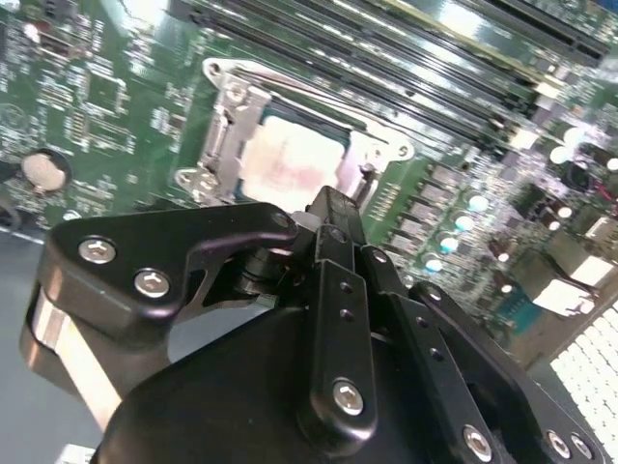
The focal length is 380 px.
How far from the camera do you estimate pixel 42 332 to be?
7.2 centimetres

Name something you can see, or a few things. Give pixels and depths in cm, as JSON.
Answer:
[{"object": "cpu", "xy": [291, 164], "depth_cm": 18.3}, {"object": "round coin battery", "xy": [42, 172], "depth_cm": 19.1}, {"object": "socket", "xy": [226, 126], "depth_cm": 17.7}, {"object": "green board", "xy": [107, 98], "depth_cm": 17.8}]

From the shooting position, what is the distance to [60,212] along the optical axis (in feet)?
0.687

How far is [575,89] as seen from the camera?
170 millimetres

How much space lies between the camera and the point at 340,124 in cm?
17.6

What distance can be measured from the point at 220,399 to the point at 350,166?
140mm

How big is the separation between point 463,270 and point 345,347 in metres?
0.169

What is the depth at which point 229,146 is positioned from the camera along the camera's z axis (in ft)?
0.593

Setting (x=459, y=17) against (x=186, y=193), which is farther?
(x=186, y=193)

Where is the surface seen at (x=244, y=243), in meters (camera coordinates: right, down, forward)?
(-0.016, 0.003, 0.097)

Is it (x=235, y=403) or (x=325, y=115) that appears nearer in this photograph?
(x=235, y=403)

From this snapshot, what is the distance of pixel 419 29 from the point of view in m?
0.158

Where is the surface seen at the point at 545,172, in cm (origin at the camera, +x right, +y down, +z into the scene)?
(11.9, -2.9, 19.0)

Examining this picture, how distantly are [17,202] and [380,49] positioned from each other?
0.205 metres

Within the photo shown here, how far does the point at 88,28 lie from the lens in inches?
6.44

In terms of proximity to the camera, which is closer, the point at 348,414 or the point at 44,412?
the point at 348,414

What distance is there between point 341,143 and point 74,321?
0.137 m

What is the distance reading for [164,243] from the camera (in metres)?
0.080
